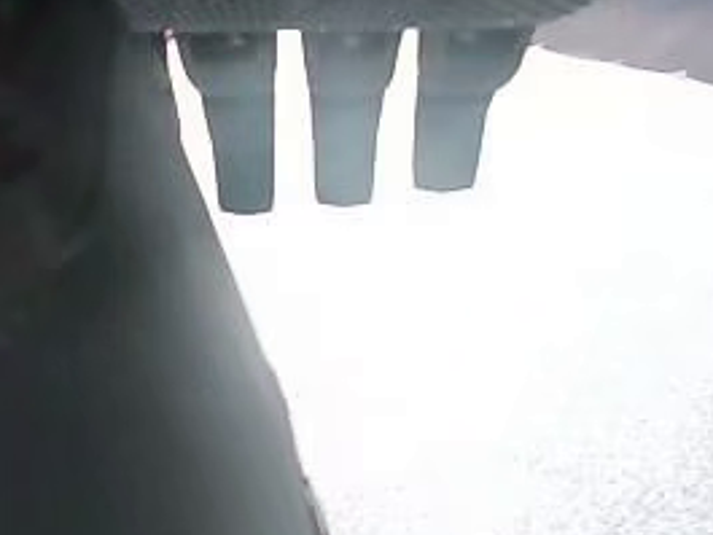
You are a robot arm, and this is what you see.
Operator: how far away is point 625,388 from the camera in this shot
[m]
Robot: 0.62 m
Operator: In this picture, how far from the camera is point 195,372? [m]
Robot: 0.07 m
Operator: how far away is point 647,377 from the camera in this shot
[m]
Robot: 0.61 m
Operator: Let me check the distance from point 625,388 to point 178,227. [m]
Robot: 0.60 m
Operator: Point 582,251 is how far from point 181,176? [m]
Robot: 0.73 m
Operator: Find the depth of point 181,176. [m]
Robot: 0.06 m
